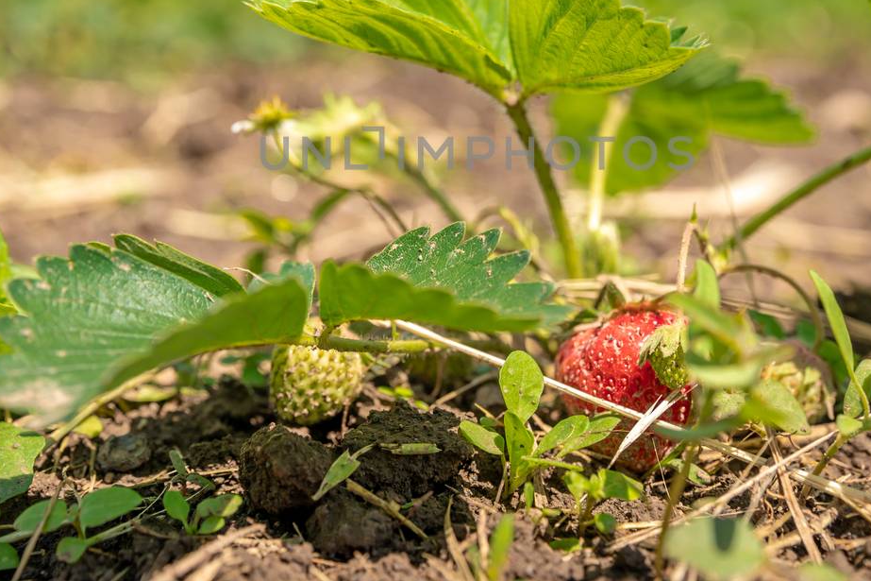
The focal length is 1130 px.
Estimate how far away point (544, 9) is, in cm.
20.1
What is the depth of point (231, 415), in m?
0.229
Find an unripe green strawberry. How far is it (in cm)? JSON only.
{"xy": [312, 381], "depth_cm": 20.7}
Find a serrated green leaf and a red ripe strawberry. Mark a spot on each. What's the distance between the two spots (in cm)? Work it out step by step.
Serrated green leaf: pixel (119, 327), depth ≈ 17.4 cm
Red ripe strawberry: pixel (621, 377), depth ≈ 20.5 cm
Difference across the image ≈ 8.2 cm
Depth difference = 20.5 - 17.4 = 3.1 cm
Straight-line distance = sqrt(difference across the image^2 + depth difference^2) = sqrt(8.2^2 + 3.1^2) = 8.8 cm
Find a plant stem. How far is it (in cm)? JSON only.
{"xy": [828, 177], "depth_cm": 23.6}
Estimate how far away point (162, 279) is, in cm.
18.5
